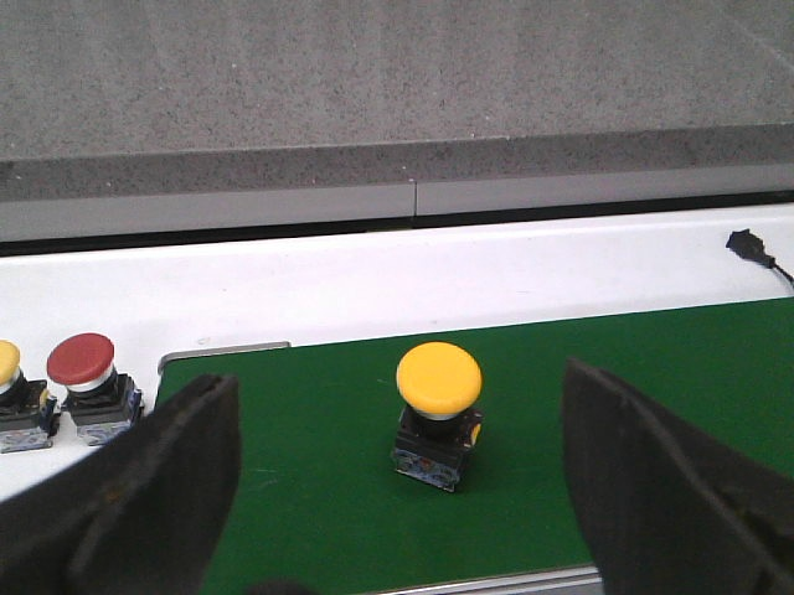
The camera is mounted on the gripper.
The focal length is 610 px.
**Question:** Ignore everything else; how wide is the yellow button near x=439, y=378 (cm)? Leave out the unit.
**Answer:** 3.6

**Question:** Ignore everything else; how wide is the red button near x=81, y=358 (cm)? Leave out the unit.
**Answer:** 3.7

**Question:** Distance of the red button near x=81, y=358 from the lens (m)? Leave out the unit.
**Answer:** 0.364

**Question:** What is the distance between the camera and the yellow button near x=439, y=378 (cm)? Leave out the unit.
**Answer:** 26.7

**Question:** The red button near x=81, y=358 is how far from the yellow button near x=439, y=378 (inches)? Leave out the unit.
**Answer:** 9.0

